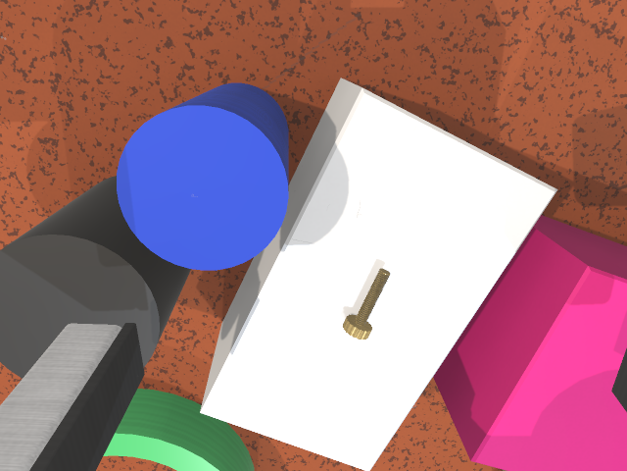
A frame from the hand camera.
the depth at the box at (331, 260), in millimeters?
121 mm.

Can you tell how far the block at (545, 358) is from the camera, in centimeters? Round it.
12 cm.

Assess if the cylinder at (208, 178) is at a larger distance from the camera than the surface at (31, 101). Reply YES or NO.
NO.

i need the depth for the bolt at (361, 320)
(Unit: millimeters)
121 mm.

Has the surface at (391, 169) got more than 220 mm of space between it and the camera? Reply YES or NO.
NO.

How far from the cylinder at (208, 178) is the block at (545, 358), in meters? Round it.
0.09 m.

